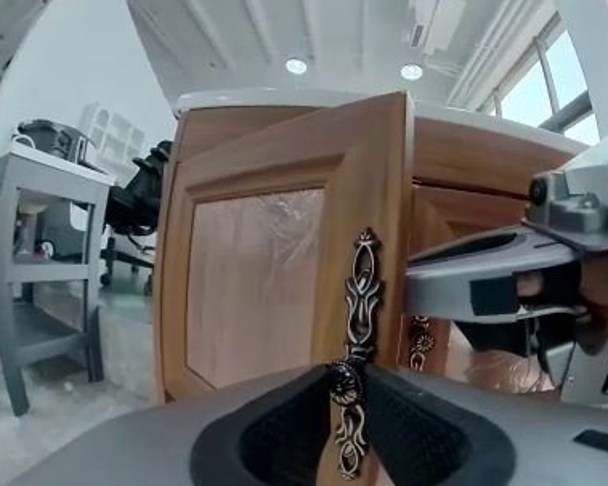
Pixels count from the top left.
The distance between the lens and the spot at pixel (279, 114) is 28 cm.
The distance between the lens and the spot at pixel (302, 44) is 581 cm.
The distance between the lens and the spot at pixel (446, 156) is 24 cm.
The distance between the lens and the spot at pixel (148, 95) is 358 cm.
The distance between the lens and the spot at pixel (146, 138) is 373 cm.
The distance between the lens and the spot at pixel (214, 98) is 30 cm.
